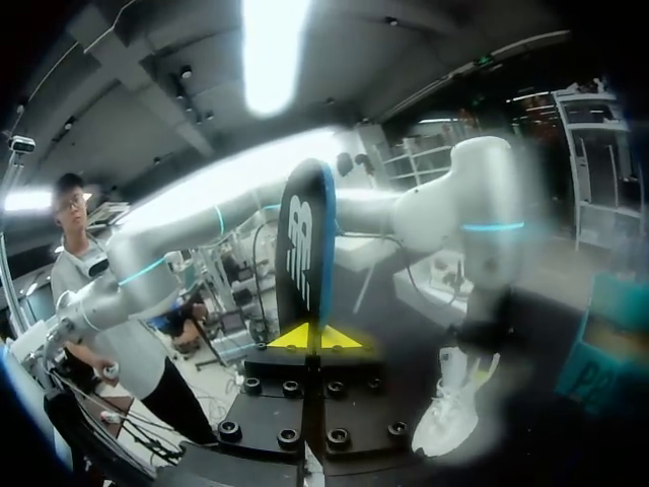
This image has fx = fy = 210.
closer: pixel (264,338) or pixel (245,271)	pixel (264,338)
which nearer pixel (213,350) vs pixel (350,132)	pixel (213,350)
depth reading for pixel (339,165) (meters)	4.4
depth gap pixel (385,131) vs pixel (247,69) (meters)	3.5
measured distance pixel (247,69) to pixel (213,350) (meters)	2.4
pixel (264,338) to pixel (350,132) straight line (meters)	4.6
